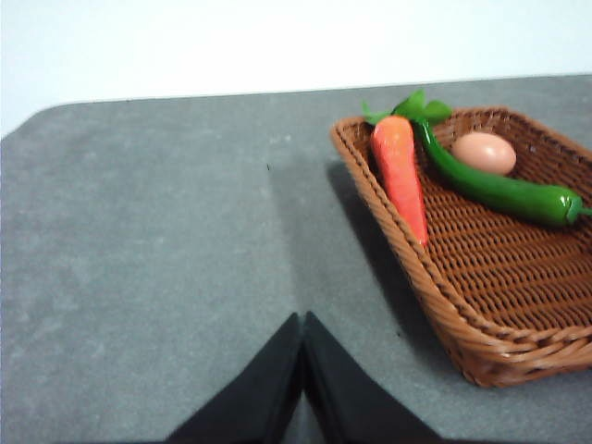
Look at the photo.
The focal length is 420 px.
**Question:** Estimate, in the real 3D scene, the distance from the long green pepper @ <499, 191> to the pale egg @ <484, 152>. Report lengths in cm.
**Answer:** 5.6 centimeters

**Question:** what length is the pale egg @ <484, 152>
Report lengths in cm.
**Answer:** 5.8 centimeters

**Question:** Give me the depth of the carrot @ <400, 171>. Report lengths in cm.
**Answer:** 35.9 centimeters

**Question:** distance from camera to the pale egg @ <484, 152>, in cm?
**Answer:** 39.5 centimeters

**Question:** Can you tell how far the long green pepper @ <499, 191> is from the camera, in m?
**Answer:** 0.355 meters

